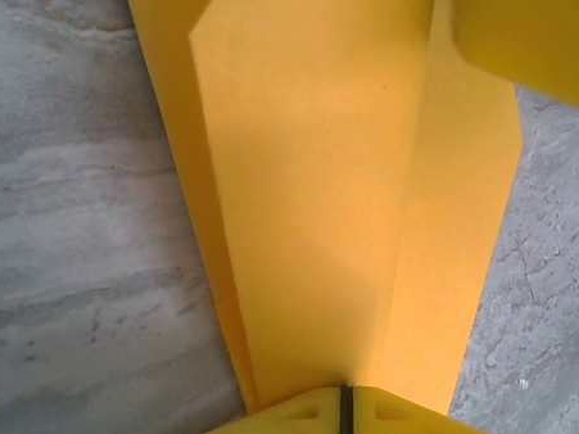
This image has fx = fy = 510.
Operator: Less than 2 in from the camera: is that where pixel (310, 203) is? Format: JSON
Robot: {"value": false}
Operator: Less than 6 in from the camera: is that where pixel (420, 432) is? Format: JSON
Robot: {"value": true}
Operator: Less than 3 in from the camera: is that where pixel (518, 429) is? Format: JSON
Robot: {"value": false}
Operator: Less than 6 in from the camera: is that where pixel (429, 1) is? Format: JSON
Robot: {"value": true}
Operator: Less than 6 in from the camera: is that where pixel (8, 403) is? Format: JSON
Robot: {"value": true}
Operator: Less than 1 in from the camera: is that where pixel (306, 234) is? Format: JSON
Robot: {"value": false}
